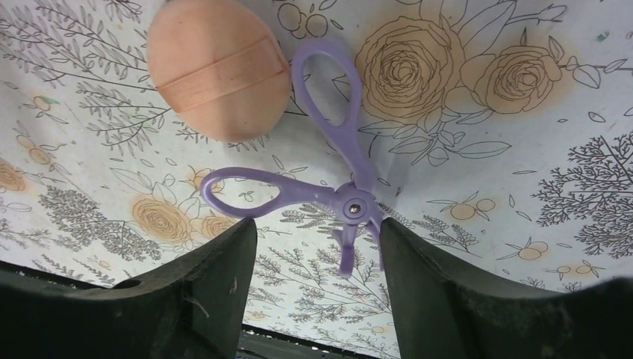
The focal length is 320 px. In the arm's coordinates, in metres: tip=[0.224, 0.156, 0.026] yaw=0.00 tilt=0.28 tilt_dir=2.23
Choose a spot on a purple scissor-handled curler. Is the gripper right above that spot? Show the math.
Purple scissor-handled curler: pixel (350, 200)
Spot straight below the gripper: (321, 209)
Offset right in the image ≈ 0.013 m
Offset up in the image ≈ 0.007 m
Image right, in the arm's axes = (cos(yaw), sin(yaw)) = (cos(0.00), sin(0.00)) = (1.000, 0.000)
Image up, in the arm's axes = (-sin(yaw), cos(yaw)) = (0.000, 1.000)
Move = offset right * image right + offset up * image up = 0.013 * (1.000, 0.000) + 0.007 * (0.000, 1.000) = (0.013, 0.007) m
Goal = tip + move = (0.224, 0.156) + (0.013, 0.007) = (0.237, 0.163) m
Distance to move = sqrt(0.013^2 + 0.007^2) = 0.015 m
Lined up (within 0.02 m)? 0.015 < 0.02, so yes
